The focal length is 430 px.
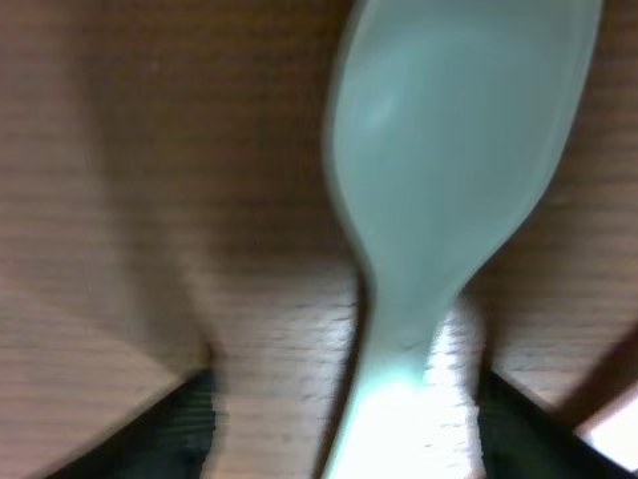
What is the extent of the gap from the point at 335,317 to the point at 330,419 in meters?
0.030

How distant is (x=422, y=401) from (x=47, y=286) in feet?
0.269

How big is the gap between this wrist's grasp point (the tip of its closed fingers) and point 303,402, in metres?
0.009

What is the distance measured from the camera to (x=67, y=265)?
3.39 inches

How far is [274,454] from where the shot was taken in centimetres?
10.8

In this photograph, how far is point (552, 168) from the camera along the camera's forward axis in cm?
6.6

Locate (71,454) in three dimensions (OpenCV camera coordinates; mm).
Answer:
(-64, 56, 114)

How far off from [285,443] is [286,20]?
0.303ft

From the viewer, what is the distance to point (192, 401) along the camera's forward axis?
8.2 centimetres

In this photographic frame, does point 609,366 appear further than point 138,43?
Yes

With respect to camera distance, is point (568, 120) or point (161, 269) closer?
point (568, 120)

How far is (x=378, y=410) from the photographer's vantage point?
0.310 ft

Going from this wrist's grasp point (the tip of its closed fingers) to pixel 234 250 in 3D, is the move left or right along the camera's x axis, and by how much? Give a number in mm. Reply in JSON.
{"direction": "left", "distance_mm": 19}

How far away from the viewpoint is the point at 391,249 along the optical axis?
0.241 ft

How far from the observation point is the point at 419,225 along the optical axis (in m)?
0.070

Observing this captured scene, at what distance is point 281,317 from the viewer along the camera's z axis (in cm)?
8.7

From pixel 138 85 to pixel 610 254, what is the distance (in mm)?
85

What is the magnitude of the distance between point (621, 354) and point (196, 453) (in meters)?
0.088

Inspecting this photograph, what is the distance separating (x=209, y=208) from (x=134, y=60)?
0.026 metres

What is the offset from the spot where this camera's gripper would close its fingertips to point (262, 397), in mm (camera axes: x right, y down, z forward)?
(-17, 2, 3)

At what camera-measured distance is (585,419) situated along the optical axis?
0.306 ft

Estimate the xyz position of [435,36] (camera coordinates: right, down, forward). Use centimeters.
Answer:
(1.5, -2.7, 5.6)

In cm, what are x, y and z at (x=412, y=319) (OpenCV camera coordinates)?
(1.8, 1.5, 8.2)
